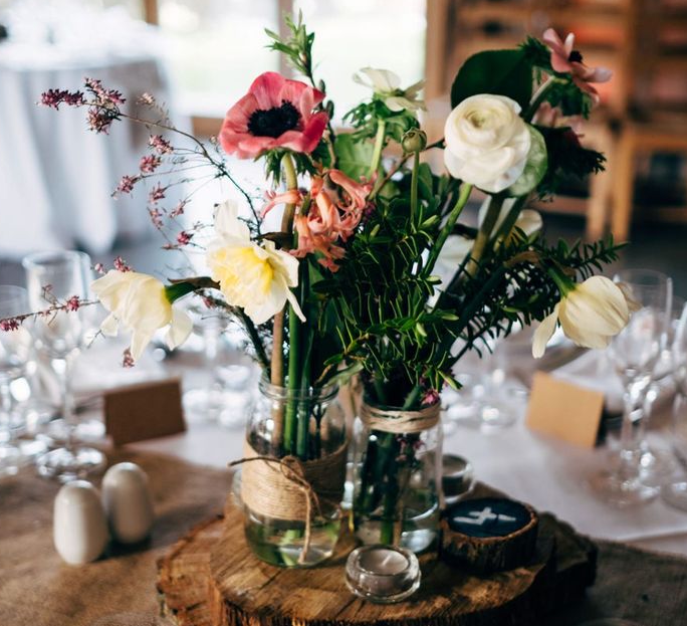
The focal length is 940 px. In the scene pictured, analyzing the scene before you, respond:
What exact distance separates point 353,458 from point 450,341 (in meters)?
0.17

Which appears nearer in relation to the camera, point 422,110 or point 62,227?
point 422,110

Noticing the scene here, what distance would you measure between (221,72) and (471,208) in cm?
252

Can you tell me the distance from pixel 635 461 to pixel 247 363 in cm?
61

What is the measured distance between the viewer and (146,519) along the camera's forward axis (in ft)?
3.75

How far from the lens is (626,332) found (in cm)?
126

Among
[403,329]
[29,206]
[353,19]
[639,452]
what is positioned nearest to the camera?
[403,329]

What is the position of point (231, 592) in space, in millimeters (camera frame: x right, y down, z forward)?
(-106, 265, 893)

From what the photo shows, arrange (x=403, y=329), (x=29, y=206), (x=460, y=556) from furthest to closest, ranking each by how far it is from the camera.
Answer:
(x=29, y=206)
(x=460, y=556)
(x=403, y=329)

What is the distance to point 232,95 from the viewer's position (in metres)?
7.10

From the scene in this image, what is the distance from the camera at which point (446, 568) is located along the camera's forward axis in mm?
944

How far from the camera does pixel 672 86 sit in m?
5.31

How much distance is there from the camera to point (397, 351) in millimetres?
827

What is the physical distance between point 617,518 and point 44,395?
2.87 feet

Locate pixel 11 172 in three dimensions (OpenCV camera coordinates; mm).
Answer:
(-1393, -590, 3964)

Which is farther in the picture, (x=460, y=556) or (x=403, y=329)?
(x=460, y=556)

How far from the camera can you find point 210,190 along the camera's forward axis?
5326 millimetres

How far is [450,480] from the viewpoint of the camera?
1094 millimetres

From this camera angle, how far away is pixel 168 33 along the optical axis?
6.98 metres

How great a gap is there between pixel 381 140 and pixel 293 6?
604 cm

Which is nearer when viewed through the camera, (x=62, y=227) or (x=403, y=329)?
(x=403, y=329)

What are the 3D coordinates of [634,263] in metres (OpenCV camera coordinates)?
(1.35, -0.23, 4.39)

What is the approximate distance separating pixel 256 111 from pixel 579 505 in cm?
72
